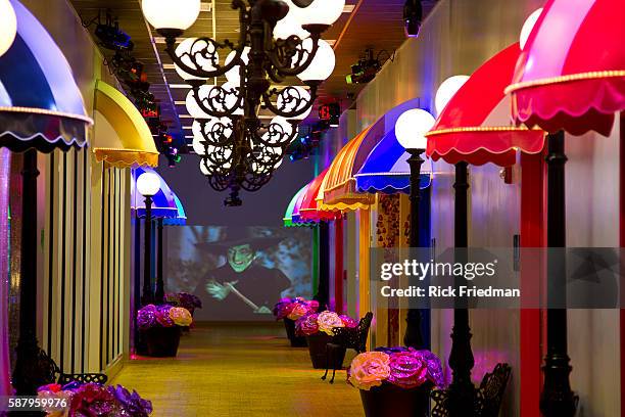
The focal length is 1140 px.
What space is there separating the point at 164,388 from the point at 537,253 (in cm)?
741

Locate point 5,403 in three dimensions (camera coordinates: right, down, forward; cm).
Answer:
(-197, 125, 734)

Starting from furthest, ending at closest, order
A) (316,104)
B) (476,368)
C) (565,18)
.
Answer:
(316,104) > (476,368) > (565,18)

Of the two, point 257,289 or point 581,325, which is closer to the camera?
point 581,325

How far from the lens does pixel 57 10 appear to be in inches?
404

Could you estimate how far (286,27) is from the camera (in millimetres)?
6789

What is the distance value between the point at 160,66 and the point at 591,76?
38.8 ft

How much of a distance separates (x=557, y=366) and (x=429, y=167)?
6522 millimetres

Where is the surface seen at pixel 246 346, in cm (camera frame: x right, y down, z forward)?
(-123, 258, 2136)

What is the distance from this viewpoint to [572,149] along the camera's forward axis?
662cm

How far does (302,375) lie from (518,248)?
8204 mm

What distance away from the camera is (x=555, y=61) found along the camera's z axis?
13.6 feet

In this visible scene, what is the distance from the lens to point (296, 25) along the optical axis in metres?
6.74

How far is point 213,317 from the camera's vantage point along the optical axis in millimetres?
28484

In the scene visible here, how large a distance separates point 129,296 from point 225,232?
11.2 metres

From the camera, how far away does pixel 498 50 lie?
855 centimetres

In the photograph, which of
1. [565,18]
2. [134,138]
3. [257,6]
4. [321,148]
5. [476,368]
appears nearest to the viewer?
[565,18]

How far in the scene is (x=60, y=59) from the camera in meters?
5.69

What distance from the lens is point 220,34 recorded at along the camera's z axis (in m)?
13.1

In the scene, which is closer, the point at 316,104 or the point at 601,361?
the point at 601,361

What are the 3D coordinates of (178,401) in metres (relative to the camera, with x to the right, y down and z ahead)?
(-1.50, 2.15, 12.76)

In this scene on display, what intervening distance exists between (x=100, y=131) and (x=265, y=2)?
6.88m

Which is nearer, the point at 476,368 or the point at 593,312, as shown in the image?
the point at 593,312
